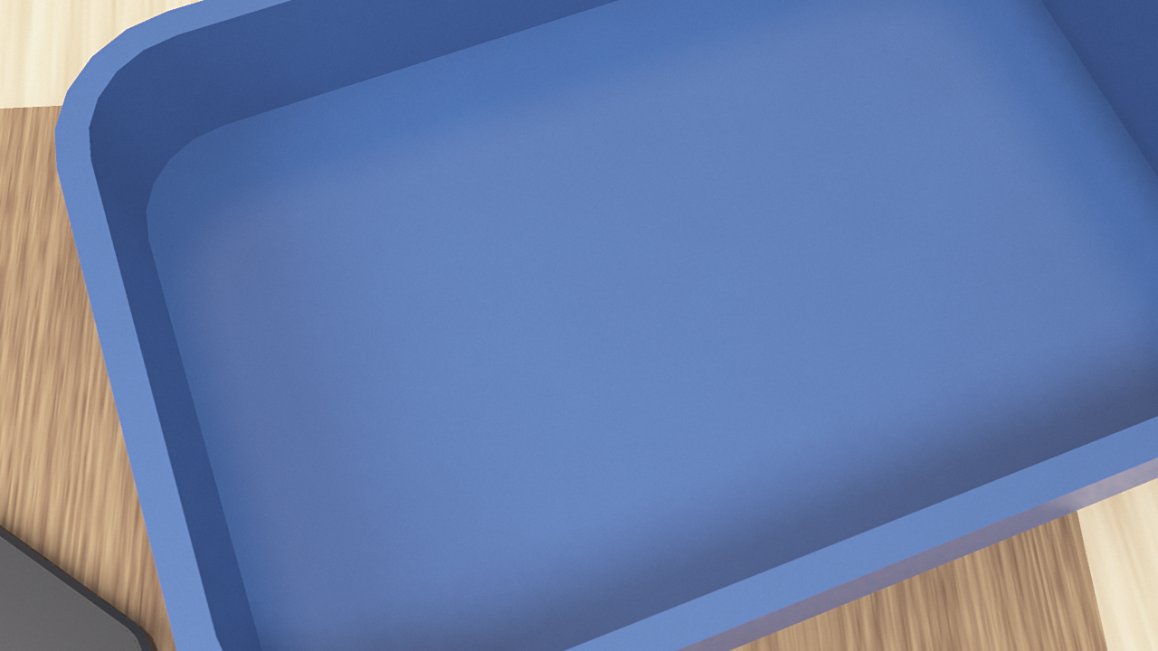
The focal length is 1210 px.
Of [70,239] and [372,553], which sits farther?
[70,239]

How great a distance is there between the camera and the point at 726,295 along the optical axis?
298mm

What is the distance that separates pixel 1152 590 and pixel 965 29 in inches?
6.04

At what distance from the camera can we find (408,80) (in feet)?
1.060

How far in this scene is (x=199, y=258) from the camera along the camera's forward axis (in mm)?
302

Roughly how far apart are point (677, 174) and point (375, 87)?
0.084 meters

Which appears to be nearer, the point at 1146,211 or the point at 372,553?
the point at 372,553

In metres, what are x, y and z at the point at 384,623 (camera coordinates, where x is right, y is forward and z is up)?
(-0.043, 0.267, -0.066)

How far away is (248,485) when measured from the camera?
0.916 ft

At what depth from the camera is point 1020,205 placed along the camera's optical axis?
0.308 meters

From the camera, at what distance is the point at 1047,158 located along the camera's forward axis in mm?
313

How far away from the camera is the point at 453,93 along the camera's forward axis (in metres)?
0.321

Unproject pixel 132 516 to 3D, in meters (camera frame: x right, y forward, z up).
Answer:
(-0.103, 0.280, -0.044)

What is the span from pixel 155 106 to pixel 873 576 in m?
0.201

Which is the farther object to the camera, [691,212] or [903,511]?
[691,212]

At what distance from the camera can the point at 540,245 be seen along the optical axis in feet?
0.996

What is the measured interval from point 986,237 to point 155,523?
0.207 m

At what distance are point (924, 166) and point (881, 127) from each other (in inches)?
0.61

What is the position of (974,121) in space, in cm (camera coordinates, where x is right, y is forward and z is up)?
(10.4, 31.8, 5.4)

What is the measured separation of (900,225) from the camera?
30.6 centimetres

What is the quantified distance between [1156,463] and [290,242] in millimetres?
206
